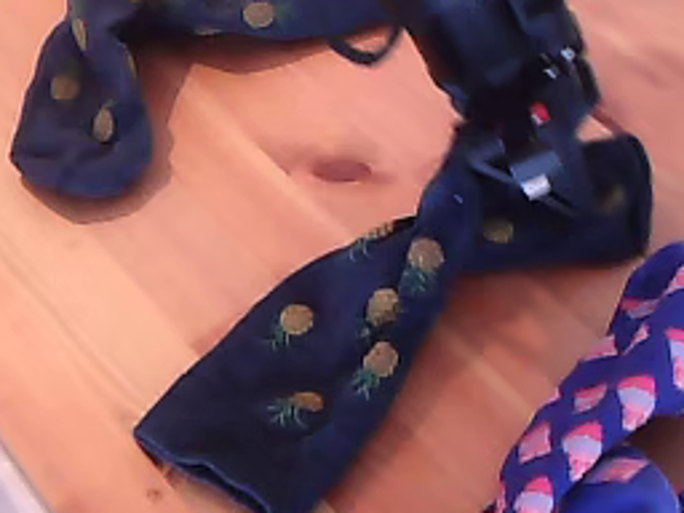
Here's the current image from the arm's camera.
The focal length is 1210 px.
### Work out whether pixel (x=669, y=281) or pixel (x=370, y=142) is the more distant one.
Looks like pixel (x=370, y=142).

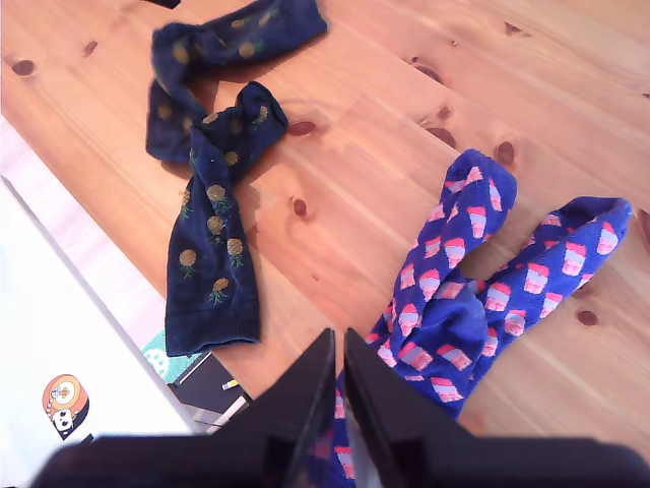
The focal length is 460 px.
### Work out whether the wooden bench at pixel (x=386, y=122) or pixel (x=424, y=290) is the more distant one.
Looks like the wooden bench at pixel (x=386, y=122).

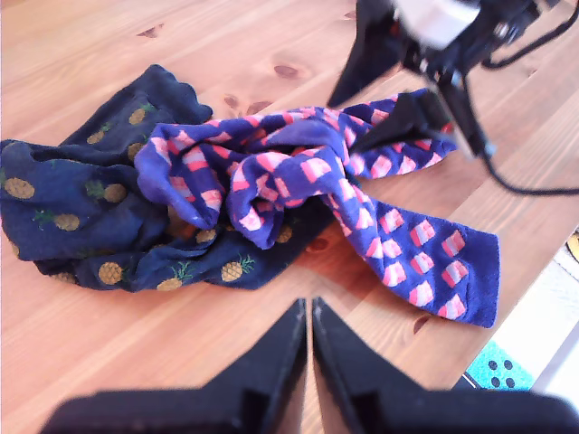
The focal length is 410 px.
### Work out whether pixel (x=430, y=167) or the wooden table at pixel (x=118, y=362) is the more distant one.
Looks like pixel (x=430, y=167).

